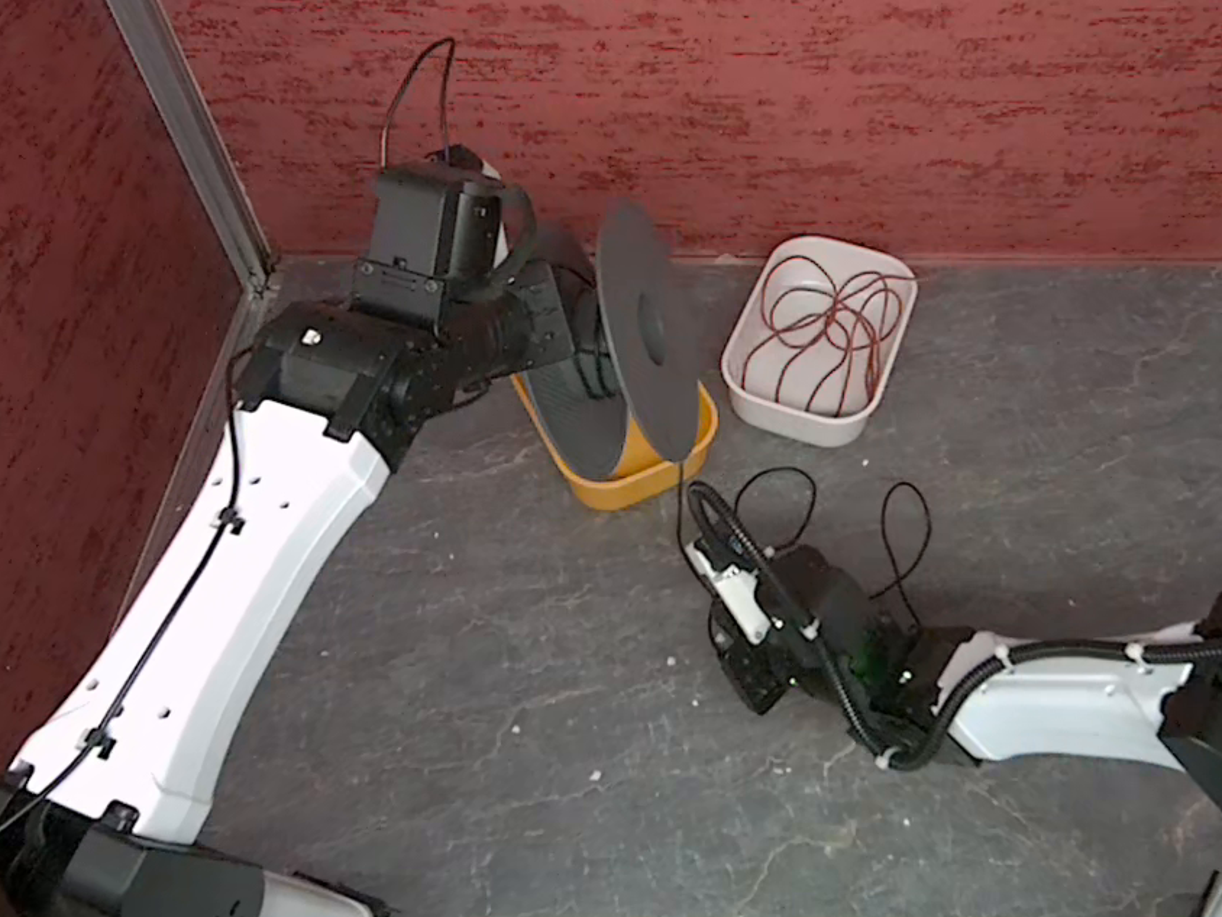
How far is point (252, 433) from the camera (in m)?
0.476
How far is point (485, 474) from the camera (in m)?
1.056
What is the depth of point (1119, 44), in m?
1.034
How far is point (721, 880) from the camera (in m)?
0.821
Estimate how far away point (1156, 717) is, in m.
0.508
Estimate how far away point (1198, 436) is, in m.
1.089
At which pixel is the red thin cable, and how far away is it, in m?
(828, 326), 1.175 m
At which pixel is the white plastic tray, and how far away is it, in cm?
(820, 322), 117.9 cm
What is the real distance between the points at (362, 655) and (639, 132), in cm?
58.9
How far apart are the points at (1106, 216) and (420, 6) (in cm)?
78.3
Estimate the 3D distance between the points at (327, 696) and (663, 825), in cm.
31.5
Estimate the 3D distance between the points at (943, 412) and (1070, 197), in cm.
30.2
